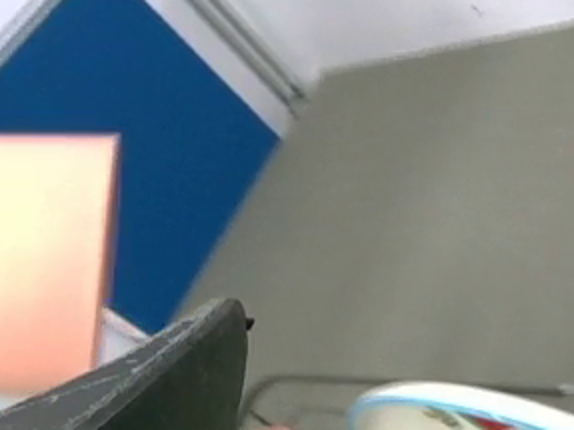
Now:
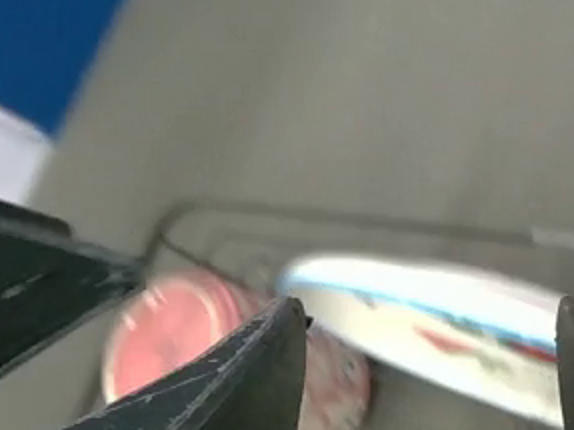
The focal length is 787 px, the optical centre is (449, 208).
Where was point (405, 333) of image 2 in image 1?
out of view
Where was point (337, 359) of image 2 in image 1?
out of view
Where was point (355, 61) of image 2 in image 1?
[422, 267]
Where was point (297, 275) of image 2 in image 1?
[363, 402]
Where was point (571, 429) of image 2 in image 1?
on the gripper
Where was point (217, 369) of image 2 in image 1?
on the gripper
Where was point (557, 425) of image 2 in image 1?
out of view
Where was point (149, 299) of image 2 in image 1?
out of view
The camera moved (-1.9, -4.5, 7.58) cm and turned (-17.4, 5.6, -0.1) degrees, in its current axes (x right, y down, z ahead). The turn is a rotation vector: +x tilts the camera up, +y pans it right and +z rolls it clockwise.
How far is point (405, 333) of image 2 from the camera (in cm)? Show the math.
Same point in image 1: out of view, so can't triangulate
Depth ≈ 36.8 cm
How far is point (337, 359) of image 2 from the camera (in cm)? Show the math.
Same point in image 1: out of view, so can't triangulate
Depth ≈ 42.8 cm
